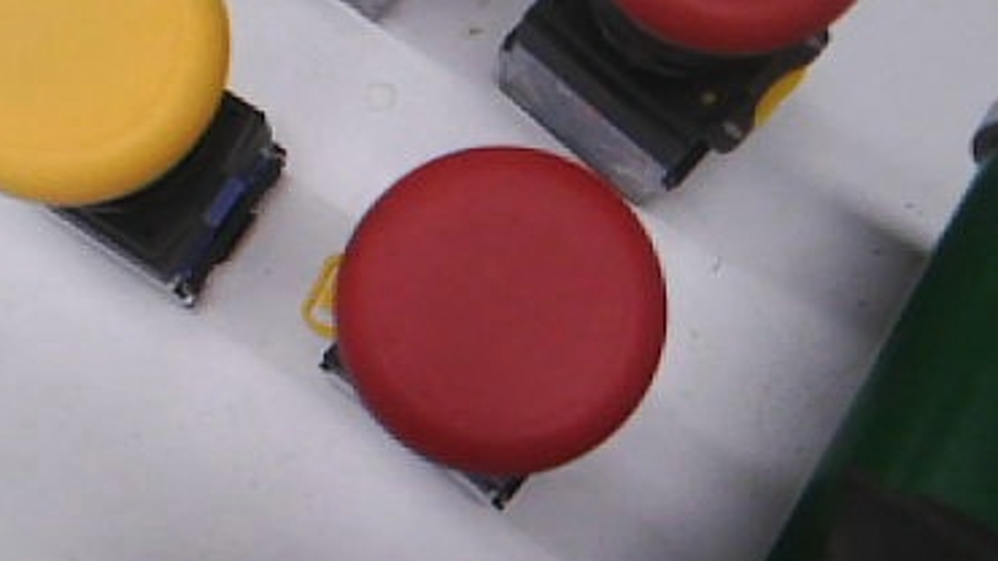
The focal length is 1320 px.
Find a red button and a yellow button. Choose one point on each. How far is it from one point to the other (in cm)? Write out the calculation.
Red button: at (500, 300), depth ~ 15.0 cm
Yellow button: at (68, 17), depth ~ 15.6 cm
Difference in the image plane ~ 6.0 cm
Depth difference = 15.6 - 15.0 = 0.6 cm
Total distance = sqrt(difference in the image plane**2 + depth difference**2) = sqrt(6.0**2 + 0.6**2) = 6.0 cm
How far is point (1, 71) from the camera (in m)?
0.155
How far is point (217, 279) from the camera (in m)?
0.228
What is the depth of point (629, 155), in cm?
21.3
